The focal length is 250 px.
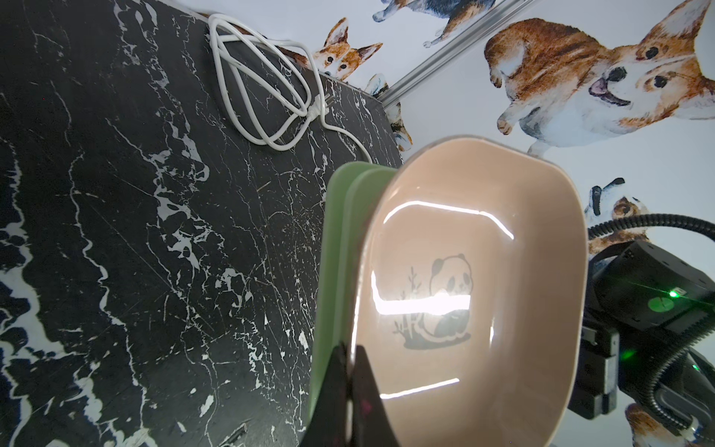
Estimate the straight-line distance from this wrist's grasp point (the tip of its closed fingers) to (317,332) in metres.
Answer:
0.023

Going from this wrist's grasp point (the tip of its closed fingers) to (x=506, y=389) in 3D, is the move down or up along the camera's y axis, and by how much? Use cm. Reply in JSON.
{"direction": "down", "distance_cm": 5.5}

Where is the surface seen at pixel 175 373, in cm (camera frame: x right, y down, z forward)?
(-14.4, 12.0, 20.6)

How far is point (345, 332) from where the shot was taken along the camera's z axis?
3.52 inches

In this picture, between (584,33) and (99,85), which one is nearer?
(99,85)

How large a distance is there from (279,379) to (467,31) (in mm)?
786

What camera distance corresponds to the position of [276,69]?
15.73 inches

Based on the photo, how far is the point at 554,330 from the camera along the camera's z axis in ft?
0.522

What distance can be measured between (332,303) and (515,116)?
70.4 cm

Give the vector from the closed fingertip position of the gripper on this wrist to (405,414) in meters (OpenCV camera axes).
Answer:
(0.033, 0.058, 0.052)

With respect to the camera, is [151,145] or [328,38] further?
[328,38]

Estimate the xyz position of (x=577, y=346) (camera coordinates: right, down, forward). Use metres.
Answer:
(0.136, 0.072, 0.150)

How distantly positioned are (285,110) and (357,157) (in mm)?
184

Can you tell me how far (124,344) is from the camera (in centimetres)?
18.9

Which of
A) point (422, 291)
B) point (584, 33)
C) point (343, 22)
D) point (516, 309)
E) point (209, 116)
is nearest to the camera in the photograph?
point (422, 291)

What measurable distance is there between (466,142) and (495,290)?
0.341 feet

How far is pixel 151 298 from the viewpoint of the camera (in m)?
0.209

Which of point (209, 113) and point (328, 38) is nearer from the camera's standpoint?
point (209, 113)

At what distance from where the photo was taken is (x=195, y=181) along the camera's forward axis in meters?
0.264

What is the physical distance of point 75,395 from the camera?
0.540 feet

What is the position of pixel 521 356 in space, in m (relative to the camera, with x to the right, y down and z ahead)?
(0.115, 0.087, 0.167)

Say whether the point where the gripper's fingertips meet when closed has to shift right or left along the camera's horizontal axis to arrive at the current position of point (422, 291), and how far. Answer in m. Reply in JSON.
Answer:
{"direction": "right", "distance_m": 0.043}

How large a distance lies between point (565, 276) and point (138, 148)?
1.165 feet

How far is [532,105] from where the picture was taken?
59.0 cm

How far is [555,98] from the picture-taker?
22.24 inches

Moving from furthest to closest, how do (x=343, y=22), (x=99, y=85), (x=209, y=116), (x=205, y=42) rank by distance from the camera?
(x=343, y=22) > (x=205, y=42) > (x=209, y=116) > (x=99, y=85)

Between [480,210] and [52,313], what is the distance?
0.951 ft
